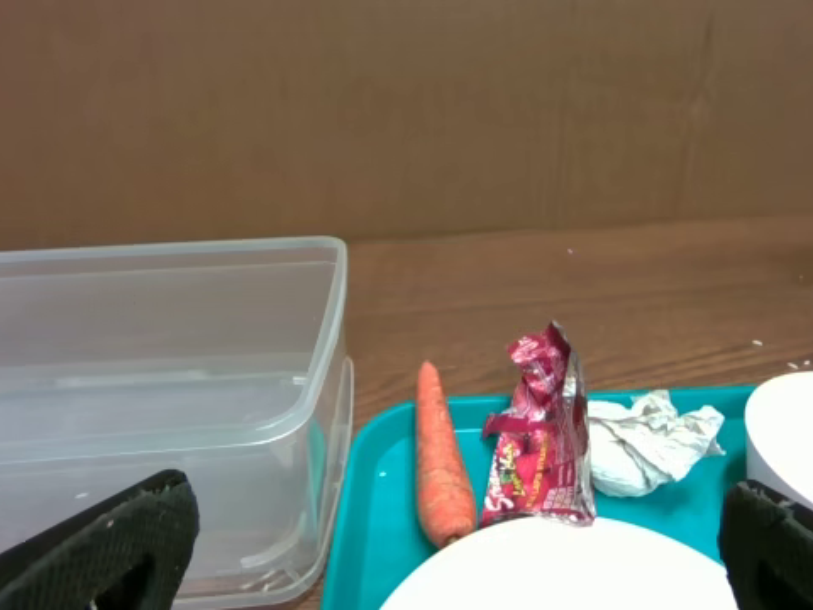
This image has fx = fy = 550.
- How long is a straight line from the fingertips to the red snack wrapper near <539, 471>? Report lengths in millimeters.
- 211 millimeters
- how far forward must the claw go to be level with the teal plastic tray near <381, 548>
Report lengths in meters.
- 0.123 meters
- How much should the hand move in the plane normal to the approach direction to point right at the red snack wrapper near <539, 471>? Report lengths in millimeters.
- Right: 43 millimeters / down: 137 millimeters
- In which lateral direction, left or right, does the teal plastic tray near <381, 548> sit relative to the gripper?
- Left
